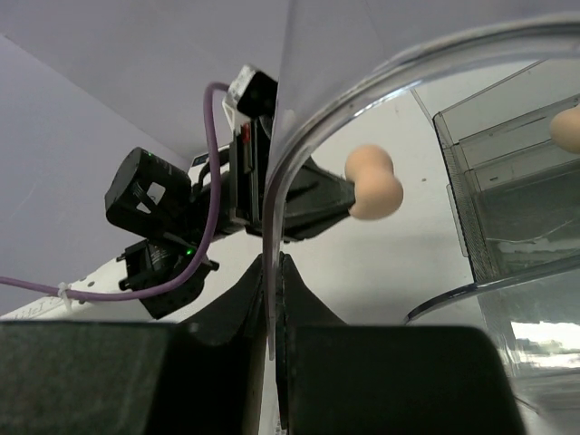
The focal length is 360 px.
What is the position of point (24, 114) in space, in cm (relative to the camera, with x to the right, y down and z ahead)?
(-59.6, -24.2, 78.5)

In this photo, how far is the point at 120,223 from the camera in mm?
314

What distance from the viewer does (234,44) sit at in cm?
65.6

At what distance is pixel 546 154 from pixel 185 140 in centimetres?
88.0

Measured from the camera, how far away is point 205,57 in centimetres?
70.2

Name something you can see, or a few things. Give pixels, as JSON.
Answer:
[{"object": "clear lid", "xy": [299, 136]}]

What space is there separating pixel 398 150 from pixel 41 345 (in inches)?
22.97

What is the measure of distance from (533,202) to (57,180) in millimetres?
921

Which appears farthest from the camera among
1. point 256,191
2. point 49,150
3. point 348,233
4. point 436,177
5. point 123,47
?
point 49,150

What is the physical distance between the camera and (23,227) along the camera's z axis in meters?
0.764

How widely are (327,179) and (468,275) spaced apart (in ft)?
0.845

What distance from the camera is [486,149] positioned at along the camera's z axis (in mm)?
311

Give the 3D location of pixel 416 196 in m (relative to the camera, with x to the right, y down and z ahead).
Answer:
(0.181, -0.038, 0.507)

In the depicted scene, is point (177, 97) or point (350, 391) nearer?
point (350, 391)

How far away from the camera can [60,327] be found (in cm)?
3.3

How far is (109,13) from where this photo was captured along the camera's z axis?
654 mm

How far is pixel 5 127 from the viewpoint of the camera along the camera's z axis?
75.9 centimetres

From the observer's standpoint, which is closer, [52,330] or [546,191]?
[52,330]
